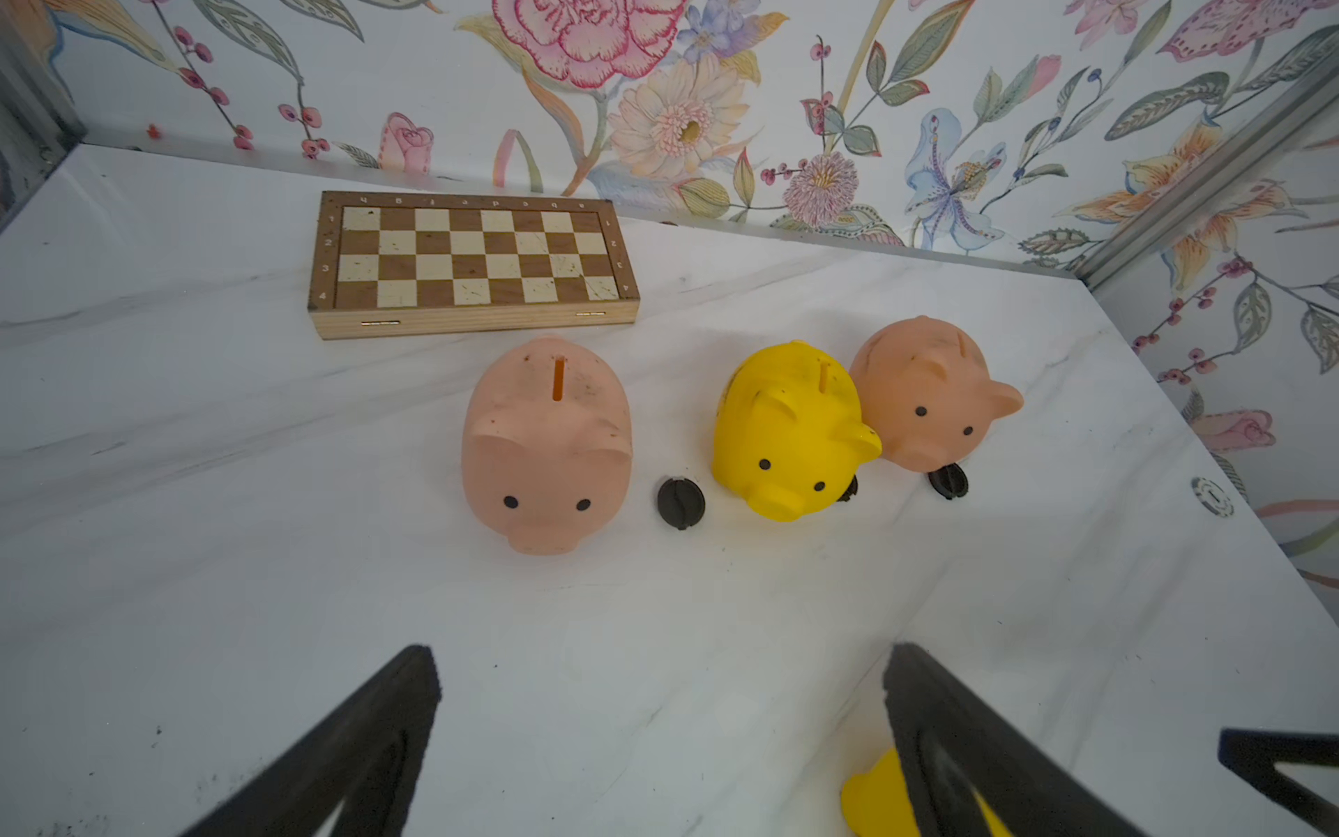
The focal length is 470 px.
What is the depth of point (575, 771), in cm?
25.1
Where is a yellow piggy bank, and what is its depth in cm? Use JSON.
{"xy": [792, 437], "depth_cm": 28.2}
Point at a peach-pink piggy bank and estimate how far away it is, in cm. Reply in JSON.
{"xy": [546, 448], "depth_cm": 23.2}
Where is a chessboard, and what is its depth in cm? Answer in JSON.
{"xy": [425, 263], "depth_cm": 36.1}
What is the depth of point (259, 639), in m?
0.25
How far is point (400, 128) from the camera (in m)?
0.45
